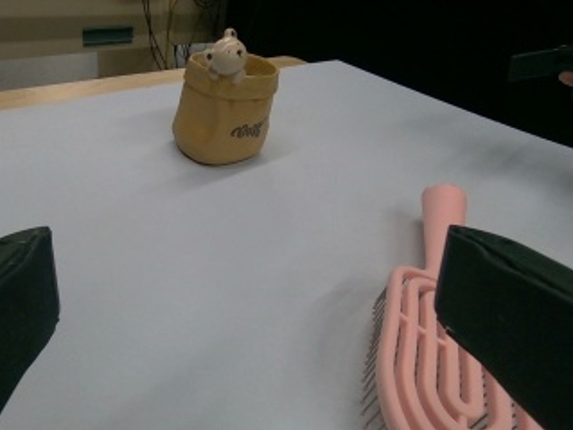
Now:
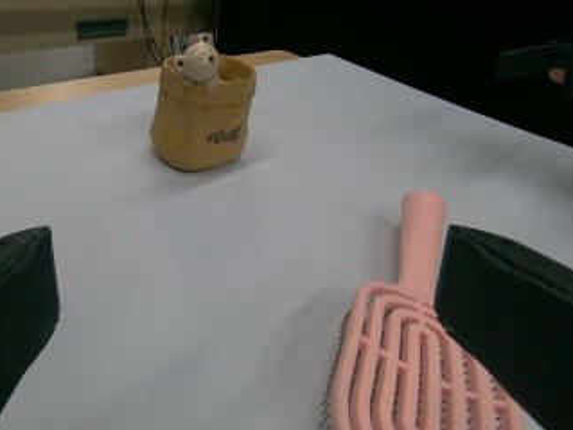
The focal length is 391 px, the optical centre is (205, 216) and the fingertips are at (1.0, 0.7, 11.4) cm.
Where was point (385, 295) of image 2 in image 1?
[417, 279]
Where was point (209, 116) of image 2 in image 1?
[234, 109]
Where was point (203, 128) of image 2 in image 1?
[228, 122]
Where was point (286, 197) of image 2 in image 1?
[308, 190]
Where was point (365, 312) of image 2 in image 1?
[401, 292]
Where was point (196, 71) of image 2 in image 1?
[224, 64]
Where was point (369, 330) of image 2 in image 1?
[406, 308]
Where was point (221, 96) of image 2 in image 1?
[247, 90]
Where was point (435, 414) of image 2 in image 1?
[477, 388]
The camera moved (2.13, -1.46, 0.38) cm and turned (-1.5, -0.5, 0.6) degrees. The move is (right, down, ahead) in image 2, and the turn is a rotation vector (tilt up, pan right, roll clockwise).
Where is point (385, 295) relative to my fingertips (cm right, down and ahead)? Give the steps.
Match in image 1: (417, 279)
Lens distortion: small
With the camera's turn undone = (417, 279) rotated by (1.5, 0.5, -0.6) degrees = (421, 267)
Shift in x = 421 - 385 = 36 px
Pixels from centre = 421 - 205 = 216 px
Depth = (focal length * move right - pixels from centre * move ahead) / shift = (391 * 2.13 - 216 * 0.38) / 36 = (832.83 - 82.08) / 36 = 750.75 / 36 = 20.9 cm
Right of the camera = (x - centre x) * depth / focal length = (385 - 205) * 20.9 / 391 = 9.6 cm
Down from the camera = (y - centre y) * depth / focal length = (295 - 216) * 20.9 / 391 = 4.2 cm
Offset = (right, down, depth) - fingertips = (9.6, 4.2, 20.9) - (1.0, 0.7, 11.4) = (8.6, 3.5, 9.5) cm
Would the fingertips close on that exact spot? no
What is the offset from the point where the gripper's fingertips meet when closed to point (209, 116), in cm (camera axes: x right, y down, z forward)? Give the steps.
Match in image 1: (234, 109)
Lens distortion: small
With the camera's turn undone = (234, 109) rotated by (1.5, 0.5, -0.6) degrees = (236, 98)
Shift in x = 236 - 209 = 27 px
Pixels from centre = 236 - 205 = 31 px
Depth = (focal length * move right - pixels from centre * move ahead) / shift = (391 * 2.13 - 31 * 0.38) / 27 = (832.83 - 11.78) / 27 = 821.05 / 27 = 30.4 cm
Right of the camera = (x - centre x) * depth / focal length = (209 - 205) * 30.4 / 391 = 0.3 cm
Down from the camera = (y - centre y) * depth / focal length = (116 - 216) * 30.4 / 391 = -7.8 cm
Offset = (right, down, depth) - fingertips = (0.3, -7.8, 30.4) - (1.0, 0.7, 11.4) = (-0.7, -8.5, 19.0) cm
Would the fingertips close on that exact spot? no
